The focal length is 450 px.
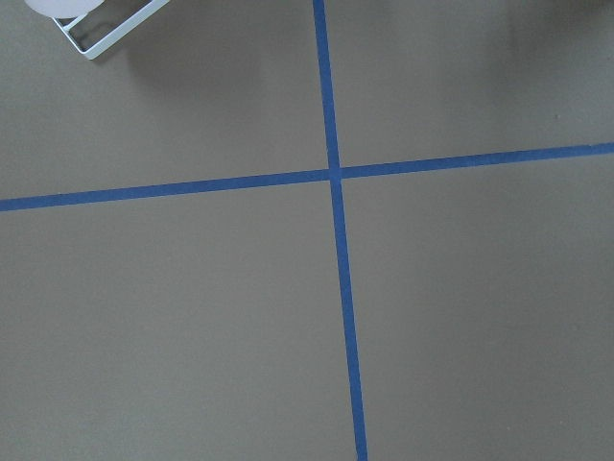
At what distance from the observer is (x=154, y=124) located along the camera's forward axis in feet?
1.29

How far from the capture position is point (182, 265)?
1.297 ft

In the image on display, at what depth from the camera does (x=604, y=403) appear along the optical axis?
40.5cm

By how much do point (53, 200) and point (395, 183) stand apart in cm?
30.3

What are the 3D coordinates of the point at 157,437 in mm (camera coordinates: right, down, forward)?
(-133, 182, 397)

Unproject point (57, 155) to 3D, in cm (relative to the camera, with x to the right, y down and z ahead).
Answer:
(-22.0, -6.9, 39.2)

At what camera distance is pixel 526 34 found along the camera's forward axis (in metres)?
0.40

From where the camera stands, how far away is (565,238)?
0.40 meters

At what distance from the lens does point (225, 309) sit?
0.40 meters

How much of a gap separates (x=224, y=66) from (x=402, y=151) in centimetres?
17.4

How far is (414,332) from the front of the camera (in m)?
0.40

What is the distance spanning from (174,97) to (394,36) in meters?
0.20

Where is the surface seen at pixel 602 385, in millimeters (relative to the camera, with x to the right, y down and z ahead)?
(269, 139, 405)

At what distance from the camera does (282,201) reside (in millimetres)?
397

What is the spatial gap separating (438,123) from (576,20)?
156mm

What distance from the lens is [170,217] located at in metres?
0.39

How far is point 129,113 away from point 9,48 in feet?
0.39

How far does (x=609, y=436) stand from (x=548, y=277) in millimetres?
158
